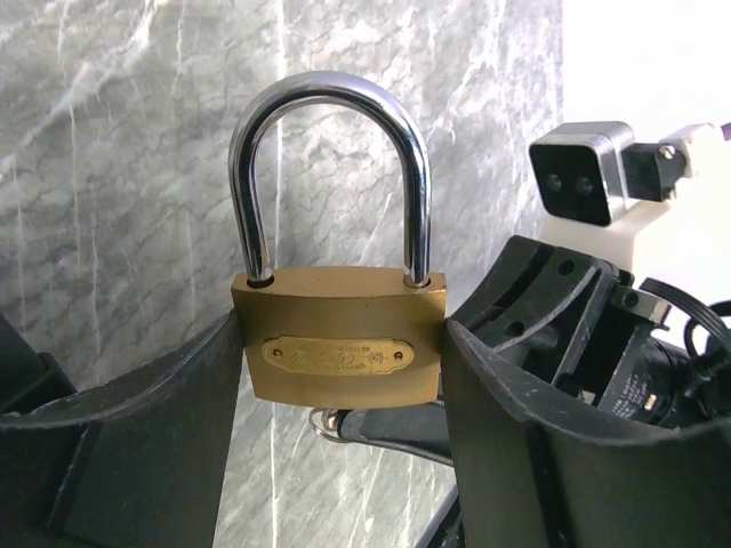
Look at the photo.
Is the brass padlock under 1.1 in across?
No
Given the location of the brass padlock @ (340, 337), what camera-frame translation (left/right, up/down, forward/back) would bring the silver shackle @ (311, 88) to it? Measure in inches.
Right: 0.2 in, then down: 2.5 in, then forward: 1.2 in
